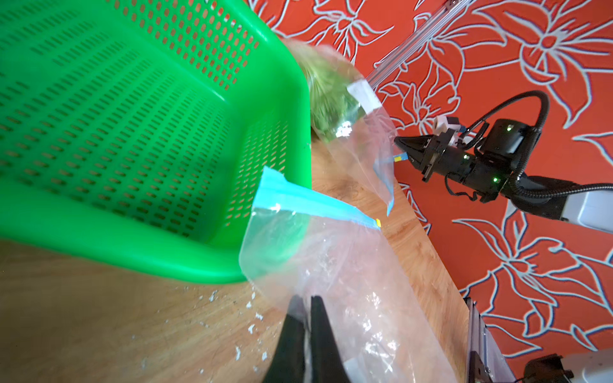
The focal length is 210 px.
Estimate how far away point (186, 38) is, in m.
0.234
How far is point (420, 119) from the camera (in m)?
0.710
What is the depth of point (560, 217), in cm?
33.8
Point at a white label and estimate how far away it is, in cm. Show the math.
Location: (360, 89)
Opposite edges: (355, 82), (373, 110)
Size in pixels = √((373 − 355)² + (110 − 82)²) = 33 px
Real size ≈ 6.0 cm
Distance = focal length × real size ÷ size in pixels = 210 × 6.0 ÷ 33 = 38.2 cm
